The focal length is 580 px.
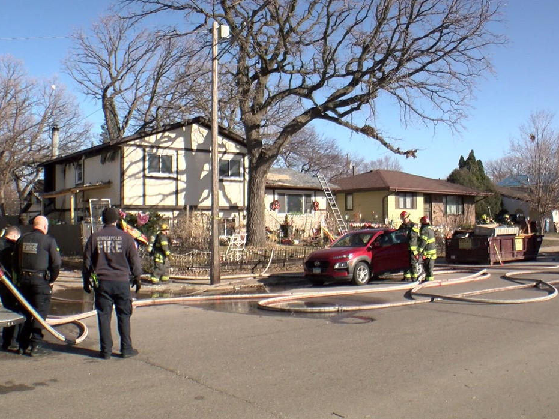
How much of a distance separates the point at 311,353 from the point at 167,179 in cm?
1929

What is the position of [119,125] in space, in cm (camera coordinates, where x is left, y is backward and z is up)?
(1174, -4214, 613)

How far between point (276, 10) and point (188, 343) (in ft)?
51.4

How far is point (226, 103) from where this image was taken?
71.1 feet

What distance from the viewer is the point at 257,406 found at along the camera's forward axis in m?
5.20

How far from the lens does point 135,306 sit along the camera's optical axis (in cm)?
1083

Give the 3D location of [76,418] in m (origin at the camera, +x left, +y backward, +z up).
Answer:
(1.70, -4.80, -1.75)

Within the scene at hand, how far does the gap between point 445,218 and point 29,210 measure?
28.1 metres

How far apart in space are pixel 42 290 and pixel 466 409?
5026 millimetres

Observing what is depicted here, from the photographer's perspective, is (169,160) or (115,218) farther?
(169,160)

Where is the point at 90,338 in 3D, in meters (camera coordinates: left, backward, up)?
(2.64, -8.01, -1.80)

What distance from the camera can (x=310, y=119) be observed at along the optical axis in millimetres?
21761

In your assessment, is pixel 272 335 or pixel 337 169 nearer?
pixel 272 335

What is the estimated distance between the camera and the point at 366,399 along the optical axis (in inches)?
214

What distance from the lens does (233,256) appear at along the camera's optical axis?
17.7 meters

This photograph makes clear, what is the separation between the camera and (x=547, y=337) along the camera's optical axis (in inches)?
319

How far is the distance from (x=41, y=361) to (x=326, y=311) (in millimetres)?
4959

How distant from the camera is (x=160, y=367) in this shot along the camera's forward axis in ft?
21.1

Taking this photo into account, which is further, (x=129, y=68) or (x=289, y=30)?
(x=129, y=68)

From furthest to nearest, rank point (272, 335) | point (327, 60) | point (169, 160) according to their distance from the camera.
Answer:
1. point (169, 160)
2. point (327, 60)
3. point (272, 335)

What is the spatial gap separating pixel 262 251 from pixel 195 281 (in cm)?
323

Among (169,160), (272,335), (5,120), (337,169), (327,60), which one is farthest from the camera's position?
(337,169)

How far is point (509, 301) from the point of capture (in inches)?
415
